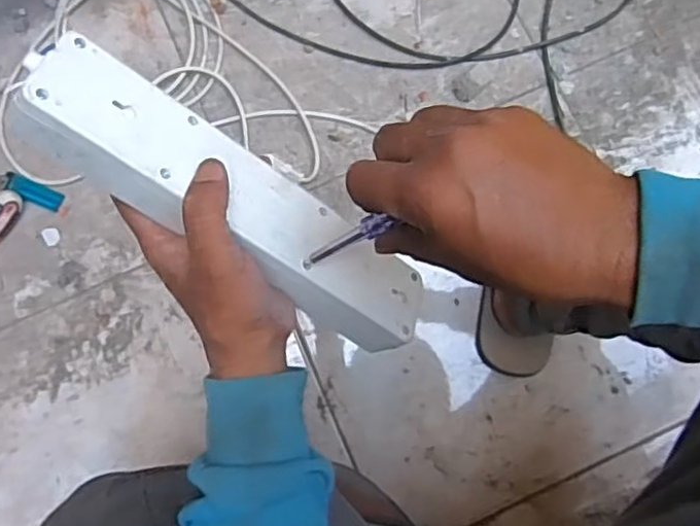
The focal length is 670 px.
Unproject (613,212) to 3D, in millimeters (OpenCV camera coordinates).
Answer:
(104, -22, 268)

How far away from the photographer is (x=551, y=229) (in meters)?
0.269

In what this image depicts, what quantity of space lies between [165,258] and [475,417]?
48.1 centimetres

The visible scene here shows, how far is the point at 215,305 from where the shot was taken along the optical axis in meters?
0.362

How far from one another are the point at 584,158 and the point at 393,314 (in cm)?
18.8

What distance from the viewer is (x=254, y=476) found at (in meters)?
0.373

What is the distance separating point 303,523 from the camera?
1.273 ft

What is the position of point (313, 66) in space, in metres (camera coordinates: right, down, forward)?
(-0.045, -0.243, 0.795)

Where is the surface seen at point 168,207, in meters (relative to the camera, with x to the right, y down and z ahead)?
(-0.099, -0.032, 0.363)

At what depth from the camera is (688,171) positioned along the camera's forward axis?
30.48 inches

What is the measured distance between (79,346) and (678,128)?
733 millimetres

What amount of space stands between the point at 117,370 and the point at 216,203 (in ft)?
1.598

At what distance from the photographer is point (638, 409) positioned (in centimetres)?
75.5

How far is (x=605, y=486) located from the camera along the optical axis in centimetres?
75.7

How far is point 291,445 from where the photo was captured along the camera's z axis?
388 mm

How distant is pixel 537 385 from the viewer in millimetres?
763
